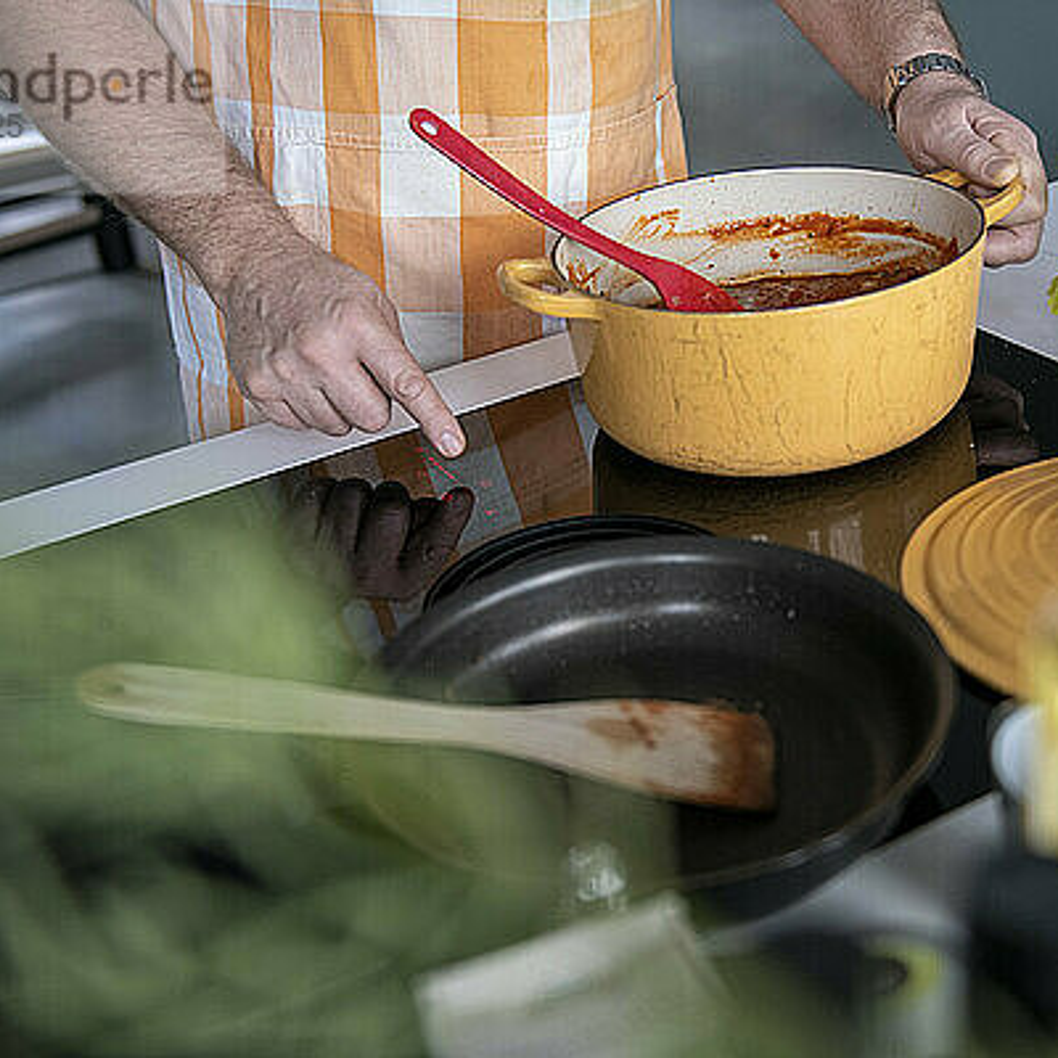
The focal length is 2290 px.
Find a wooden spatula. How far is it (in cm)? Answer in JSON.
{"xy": [522, 733], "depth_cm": 101.8}
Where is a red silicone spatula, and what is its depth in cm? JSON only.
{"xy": [569, 226], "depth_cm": 134.7}
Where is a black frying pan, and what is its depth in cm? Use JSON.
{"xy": [715, 649], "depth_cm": 113.7}
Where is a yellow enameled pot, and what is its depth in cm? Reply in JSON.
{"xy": [784, 350], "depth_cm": 124.2}
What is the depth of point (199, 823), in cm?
103.6
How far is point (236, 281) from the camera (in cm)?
148.6
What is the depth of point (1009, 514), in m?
1.226
